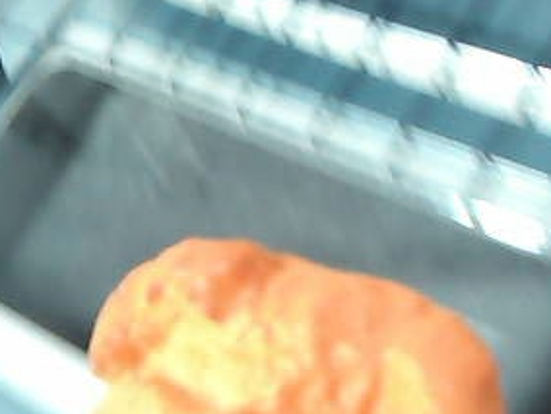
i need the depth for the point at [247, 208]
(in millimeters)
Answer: That's 314mm.
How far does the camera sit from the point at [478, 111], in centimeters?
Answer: It's 27.5cm away.
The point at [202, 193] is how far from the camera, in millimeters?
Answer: It's roughly 322mm from the lens.
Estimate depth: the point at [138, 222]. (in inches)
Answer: Its depth is about 12.7in.
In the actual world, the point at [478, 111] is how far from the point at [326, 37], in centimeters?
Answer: About 5.3cm.
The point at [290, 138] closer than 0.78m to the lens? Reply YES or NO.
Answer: YES.
